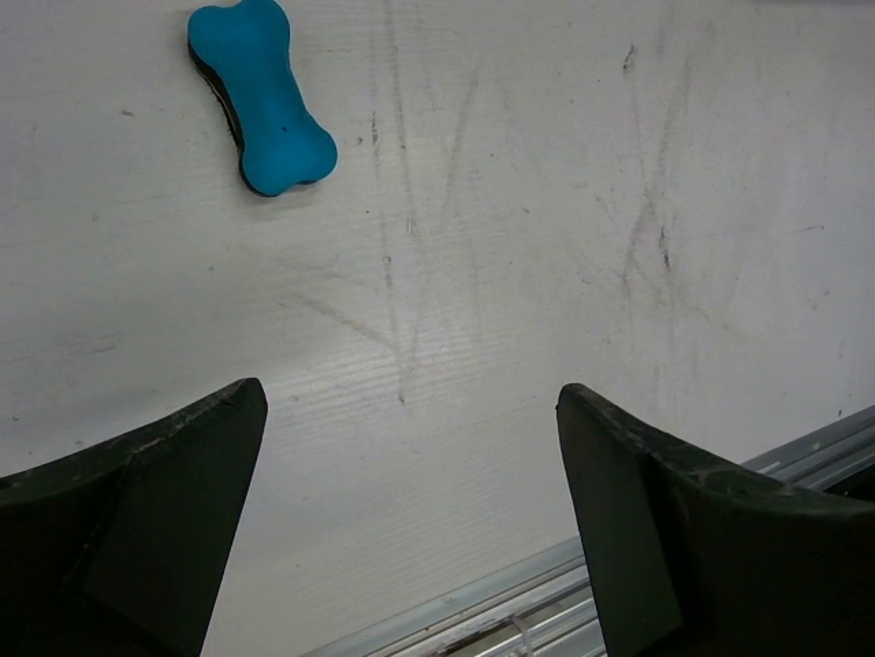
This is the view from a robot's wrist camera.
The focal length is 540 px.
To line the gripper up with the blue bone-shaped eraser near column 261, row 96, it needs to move 0.060m to the left.
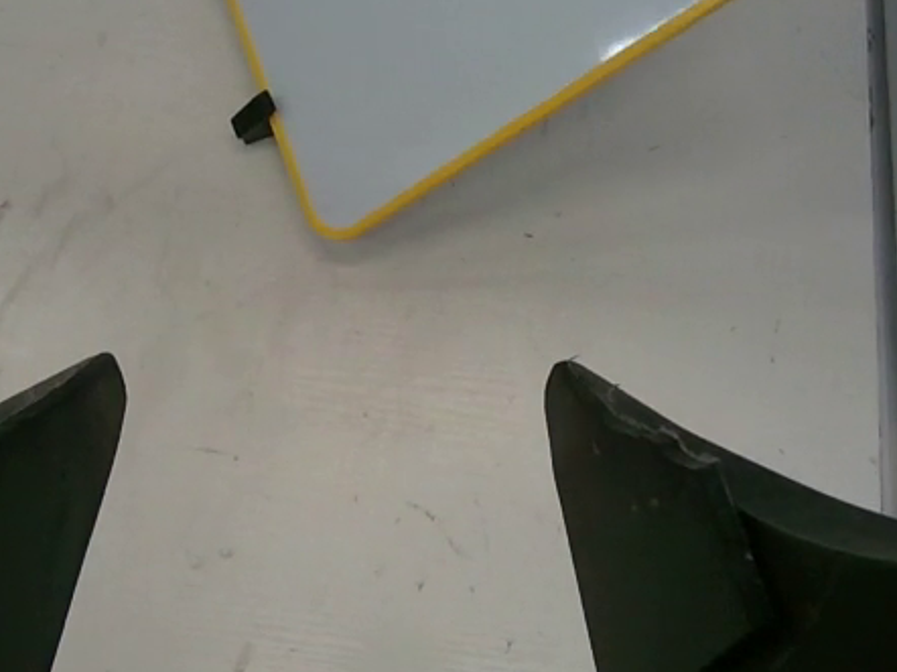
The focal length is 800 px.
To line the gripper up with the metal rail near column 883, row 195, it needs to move 0.310m to the right.
